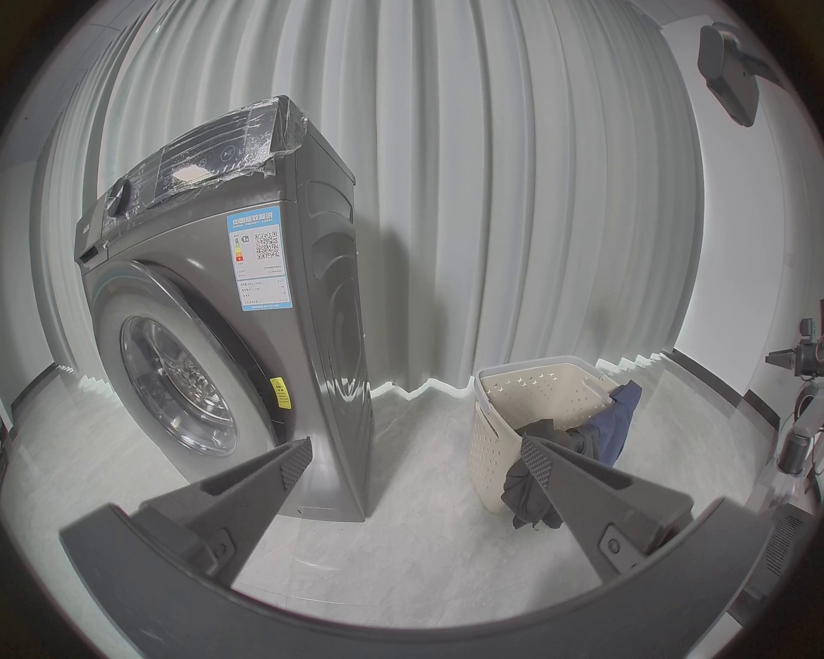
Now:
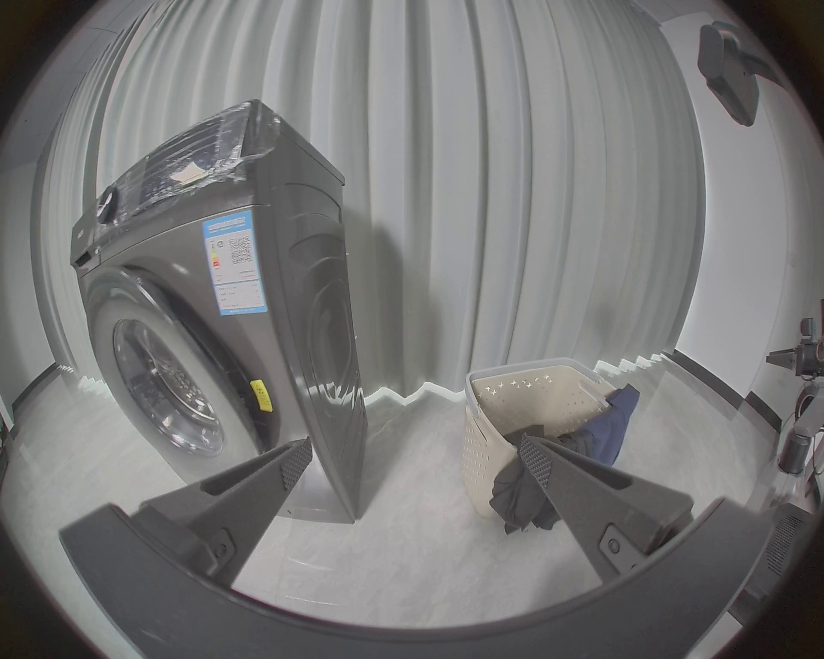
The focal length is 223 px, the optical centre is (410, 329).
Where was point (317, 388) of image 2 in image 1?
[333, 385]
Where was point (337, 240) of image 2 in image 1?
[349, 239]
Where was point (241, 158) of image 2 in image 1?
[271, 153]
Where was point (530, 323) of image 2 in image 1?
[533, 322]
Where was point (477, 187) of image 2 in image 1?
[483, 188]
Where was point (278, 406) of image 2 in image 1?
[295, 403]
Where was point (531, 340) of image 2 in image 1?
[534, 339]
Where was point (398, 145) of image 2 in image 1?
[407, 146]
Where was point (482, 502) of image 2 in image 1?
[491, 498]
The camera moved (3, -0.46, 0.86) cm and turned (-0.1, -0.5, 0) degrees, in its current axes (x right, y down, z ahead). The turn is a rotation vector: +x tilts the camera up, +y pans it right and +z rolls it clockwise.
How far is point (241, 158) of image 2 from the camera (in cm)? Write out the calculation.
In image 1: (271, 153)
Lens distortion: too large to triangulate
Estimated depth ≈ 14.5 cm
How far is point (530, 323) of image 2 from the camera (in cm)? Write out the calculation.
In image 1: (533, 322)
Lens distortion: too large to triangulate
Estimated depth ≈ 90.6 cm
